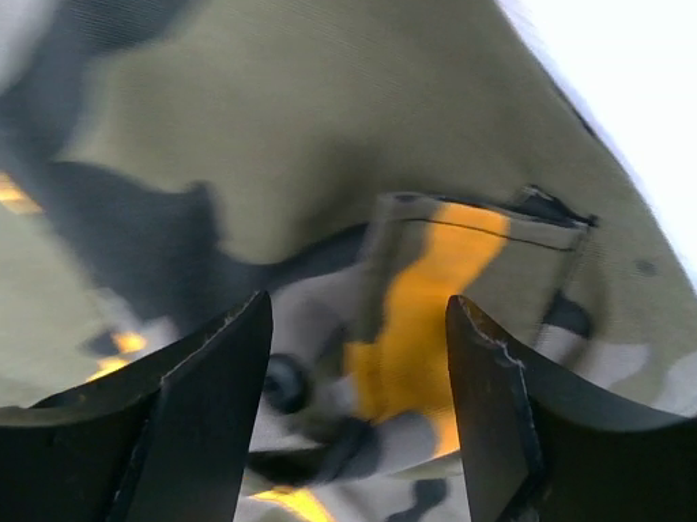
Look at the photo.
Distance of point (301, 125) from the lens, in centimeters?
Approx. 14.5 cm
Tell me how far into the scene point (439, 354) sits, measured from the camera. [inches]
Approx. 6.5 in
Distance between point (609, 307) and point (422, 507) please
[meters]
Approx. 0.104 m
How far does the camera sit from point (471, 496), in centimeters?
Approx. 11.4 cm
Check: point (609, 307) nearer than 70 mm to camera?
Nope
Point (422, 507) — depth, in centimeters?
Approx. 20.0 cm
